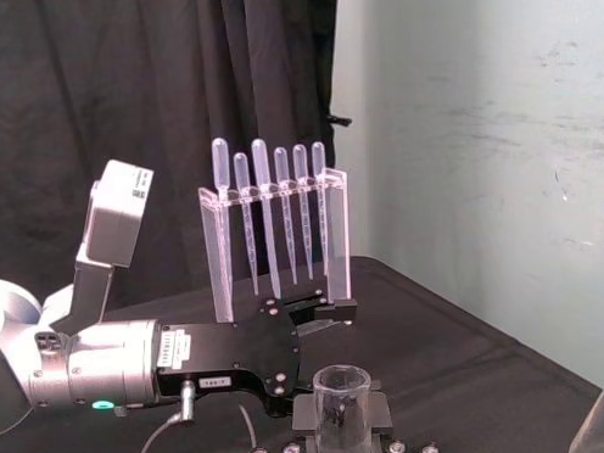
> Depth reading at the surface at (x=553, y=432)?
roughly 39.8 cm
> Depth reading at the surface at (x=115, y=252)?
roughly 25.1 cm
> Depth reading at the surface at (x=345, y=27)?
roughly 131.0 cm
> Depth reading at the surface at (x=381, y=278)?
roughly 72.4 cm
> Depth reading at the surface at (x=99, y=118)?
roughly 110.3 cm
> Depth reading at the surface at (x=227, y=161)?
roughly 49.9 cm
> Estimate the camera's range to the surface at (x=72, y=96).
roughly 107.7 cm
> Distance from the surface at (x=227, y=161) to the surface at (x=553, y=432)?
roughly 39.4 cm
